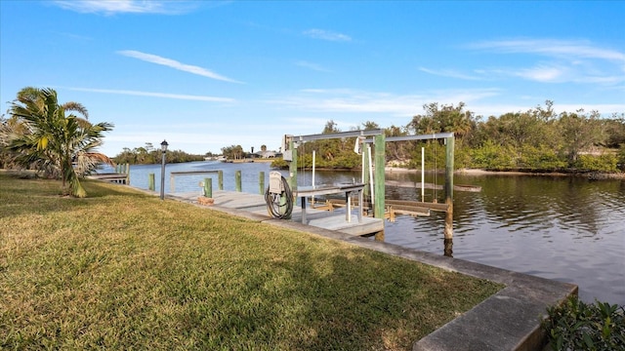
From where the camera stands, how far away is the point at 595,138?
40875mm

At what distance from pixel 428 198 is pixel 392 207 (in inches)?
378

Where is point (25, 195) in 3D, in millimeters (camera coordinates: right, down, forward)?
(-7925, 554, 9398)

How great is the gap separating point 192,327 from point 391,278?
2.47m

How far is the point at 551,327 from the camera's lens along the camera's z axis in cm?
313

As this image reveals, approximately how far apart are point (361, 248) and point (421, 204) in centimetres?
737

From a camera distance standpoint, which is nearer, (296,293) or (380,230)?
(296,293)

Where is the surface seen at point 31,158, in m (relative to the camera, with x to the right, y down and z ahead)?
(-8.45, -0.51, 10.23)

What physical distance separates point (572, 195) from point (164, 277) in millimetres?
26703

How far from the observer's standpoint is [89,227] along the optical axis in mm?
5781

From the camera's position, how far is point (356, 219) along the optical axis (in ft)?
33.1

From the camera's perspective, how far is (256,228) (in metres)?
6.98

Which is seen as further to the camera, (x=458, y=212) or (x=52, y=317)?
(x=458, y=212)

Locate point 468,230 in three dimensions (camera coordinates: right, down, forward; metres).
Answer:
(6.20, 2.20, 13.53)

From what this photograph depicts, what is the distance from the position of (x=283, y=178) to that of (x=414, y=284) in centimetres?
530

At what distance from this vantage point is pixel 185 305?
3.42m

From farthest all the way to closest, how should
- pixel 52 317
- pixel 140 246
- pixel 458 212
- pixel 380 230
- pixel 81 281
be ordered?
pixel 458 212 → pixel 380 230 → pixel 140 246 → pixel 81 281 → pixel 52 317

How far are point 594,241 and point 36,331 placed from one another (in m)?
15.0

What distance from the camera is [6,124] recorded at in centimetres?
2114

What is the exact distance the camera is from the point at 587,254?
10.3 metres

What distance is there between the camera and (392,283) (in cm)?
423

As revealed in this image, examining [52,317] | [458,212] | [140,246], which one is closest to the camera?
[52,317]

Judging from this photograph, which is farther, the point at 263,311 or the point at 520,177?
the point at 520,177
